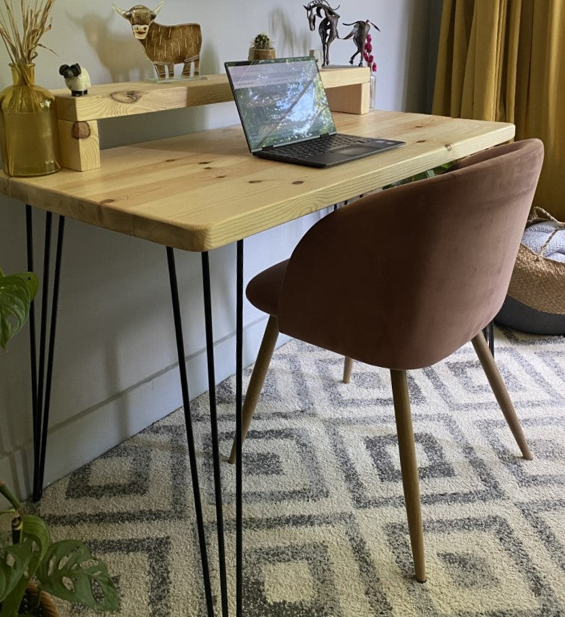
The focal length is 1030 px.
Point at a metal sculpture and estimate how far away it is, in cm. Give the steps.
Pixel: (359, 37)
Opposite edges: (352, 64), (362, 21)
Size in pixels = √((362 − 352)² + (64 − 21)²) = 44 px
Physical size ≈ 11.7 cm
Depth = focal length × physical size / size in pixels = 1030 × 11.7 / 44 = 273.9 cm
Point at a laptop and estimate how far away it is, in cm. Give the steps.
Pixel: (293, 115)
Opposite edges: (224, 64), (356, 158)
Size in pixels = √((356 − 224)² + (158 − 64)²) = 162 px
Physical size ≈ 34.6 cm
Depth = focal length × physical size / size in pixels = 1030 × 34.6 / 162 = 220.0 cm
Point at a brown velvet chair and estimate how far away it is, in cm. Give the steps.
Pixel: (407, 285)
Opposite edges: (231, 459), (530, 139)
Size in pixels = √((530 − 231)² + (459 − 139)²) = 438 px
Physical size ≈ 84.9 cm
Depth = focal length × physical size / size in pixels = 1030 × 84.9 / 438 = 199.7 cm
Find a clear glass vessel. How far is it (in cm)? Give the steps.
Pixel: (373, 92)
Opposite edges: (371, 110), (373, 73)
Size in pixels = √((373 − 371)² + (110 − 73)²) = 37 px
Physical size ≈ 10.3 cm
Depth = focal length × physical size / size in pixels = 1030 × 10.3 / 37 = 286.7 cm
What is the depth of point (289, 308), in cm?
210.7
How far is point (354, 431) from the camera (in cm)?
259.2
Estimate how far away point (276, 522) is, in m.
2.267
